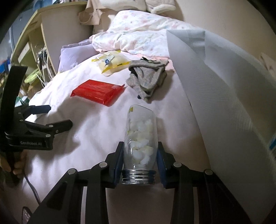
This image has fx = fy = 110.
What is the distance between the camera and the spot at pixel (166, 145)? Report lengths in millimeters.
123
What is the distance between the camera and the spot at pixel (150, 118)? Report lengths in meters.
0.125
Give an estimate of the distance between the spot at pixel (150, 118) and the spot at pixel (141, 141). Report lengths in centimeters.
3.3
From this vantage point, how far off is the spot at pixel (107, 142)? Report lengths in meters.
0.132
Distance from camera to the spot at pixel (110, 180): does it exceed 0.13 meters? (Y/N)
N
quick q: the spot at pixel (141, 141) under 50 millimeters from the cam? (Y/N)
N
